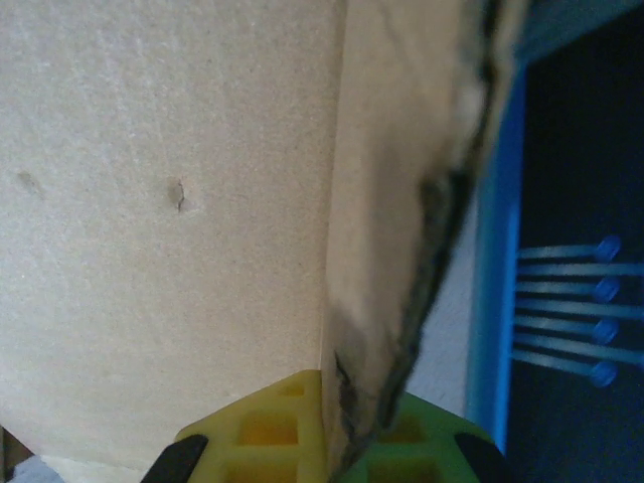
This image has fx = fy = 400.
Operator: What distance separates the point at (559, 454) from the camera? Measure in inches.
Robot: I'd say 14.2 in.
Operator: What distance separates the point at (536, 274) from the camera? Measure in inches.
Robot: I'd say 16.3 in.
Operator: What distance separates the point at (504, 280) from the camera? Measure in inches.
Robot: I'd say 17.2 in.
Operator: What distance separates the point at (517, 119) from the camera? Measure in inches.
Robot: I'd say 18.0 in.
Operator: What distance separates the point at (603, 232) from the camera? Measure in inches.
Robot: I'd say 14.0 in.
